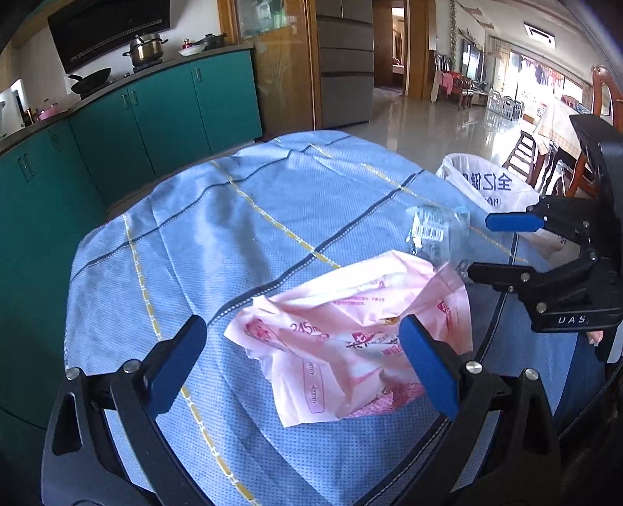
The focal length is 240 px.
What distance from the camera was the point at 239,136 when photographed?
5.105 ft

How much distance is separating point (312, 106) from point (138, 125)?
1059 millimetres

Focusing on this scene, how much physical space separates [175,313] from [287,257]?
0.358 feet

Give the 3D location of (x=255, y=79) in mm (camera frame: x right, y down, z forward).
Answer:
(-330, -1209, 1365)

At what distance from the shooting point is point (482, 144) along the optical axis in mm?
1765

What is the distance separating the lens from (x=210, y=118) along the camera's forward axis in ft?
4.409

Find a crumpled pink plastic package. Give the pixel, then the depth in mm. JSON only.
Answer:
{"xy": [350, 334], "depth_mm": 117}

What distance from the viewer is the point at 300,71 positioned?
38.96 inches

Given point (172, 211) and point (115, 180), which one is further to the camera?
point (115, 180)

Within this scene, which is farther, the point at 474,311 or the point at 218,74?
the point at 218,74

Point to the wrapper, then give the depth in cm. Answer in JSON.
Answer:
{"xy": [432, 233], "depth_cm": 17.3}

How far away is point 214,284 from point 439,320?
6.68 inches

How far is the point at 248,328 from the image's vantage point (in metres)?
0.121

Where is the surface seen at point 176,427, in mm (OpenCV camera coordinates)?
(-83, 117, 110)

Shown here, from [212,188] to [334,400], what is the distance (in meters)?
0.268

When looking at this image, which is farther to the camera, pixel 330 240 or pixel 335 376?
pixel 330 240

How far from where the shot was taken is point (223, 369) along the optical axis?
0.454 feet

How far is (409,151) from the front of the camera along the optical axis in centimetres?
151.8

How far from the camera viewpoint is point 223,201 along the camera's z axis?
267 mm
